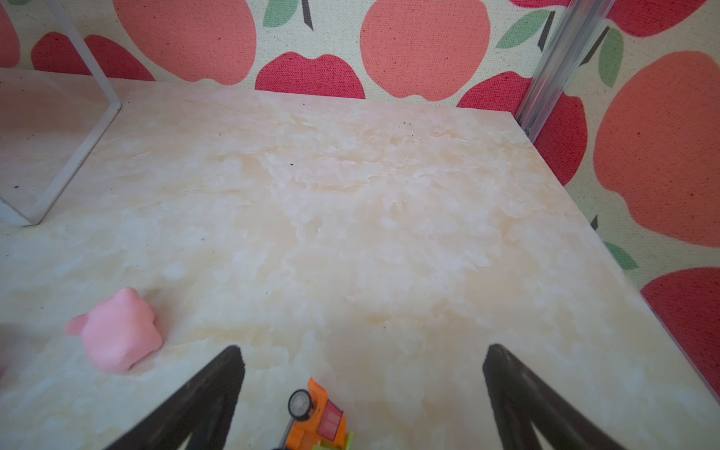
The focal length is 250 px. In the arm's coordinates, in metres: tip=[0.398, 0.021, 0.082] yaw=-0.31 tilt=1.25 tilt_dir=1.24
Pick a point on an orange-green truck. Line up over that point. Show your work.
Orange-green truck: at (317, 418)
Spot straight below the gripper: (354, 403)
Gap right in the image ≈ -0.018 m
Gap up in the image ≈ -0.012 m
Image right, in the arm's axes = (cos(yaw), sin(yaw)) = (cos(-0.31), sin(-0.31)) = (0.952, -0.305)
Image up, in the arm's axes = (-sin(yaw), cos(yaw)) = (0.305, 0.952)
Move = gap right * image right + gap up * image up = -0.018 * (0.952, -0.305) + (-0.012) * (0.305, 0.952) = (-0.021, -0.006) m
Target = tip + move = (0.398, 0.021) + (-0.021, -0.006) = (0.377, 0.015) m
Length of the move = sqrt((-0.021)^2 + (-0.006)^2) = 0.022 m
Already lined up (within 0.02 m)? 0.022 >= 0.02, so no
